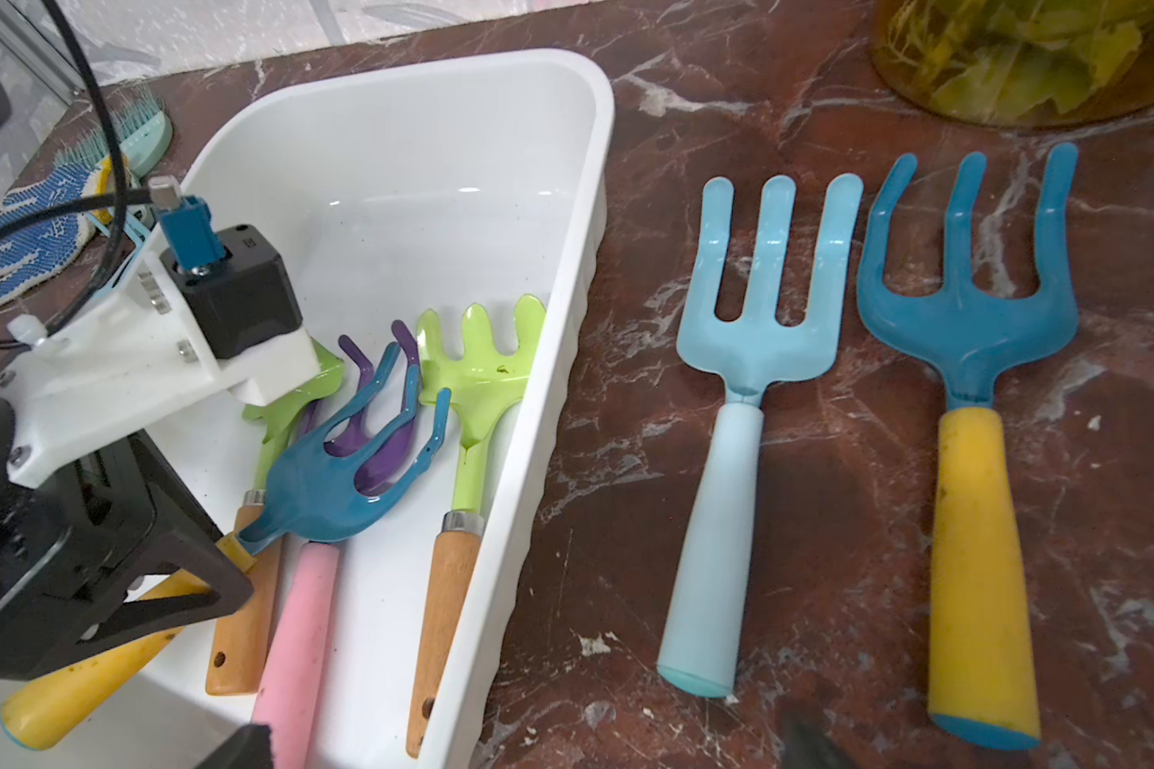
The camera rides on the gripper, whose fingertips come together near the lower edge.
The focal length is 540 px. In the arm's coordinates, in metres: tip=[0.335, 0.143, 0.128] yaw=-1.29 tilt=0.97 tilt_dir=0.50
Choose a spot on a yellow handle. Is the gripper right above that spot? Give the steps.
Yellow handle: at (981, 627)
Going straight down, the gripper lands at: (624, 740)
Gap right in the image: about 0.115 m
Gap up in the image: about 0.030 m
Image right, in the arm's axes = (cos(yaw), sin(yaw)) = (cos(-1.29), sin(-1.29)) = (0.277, -0.961)
Image up, in the arm's axes = (-sin(yaw), cos(yaw)) = (0.961, 0.277)
Move = gap right * image right + gap up * image up = 0.115 * (0.277, -0.961) + 0.030 * (0.961, 0.277) = (0.061, -0.102) m
New position = tip + move = (0.335, 0.143) + (0.061, -0.102) = (0.396, 0.041) m
Distance to move = sqrt(0.061^2 + (-0.102)^2) = 0.119 m
Lined up (within 0.02 m)? 0.119 >= 0.02, so no
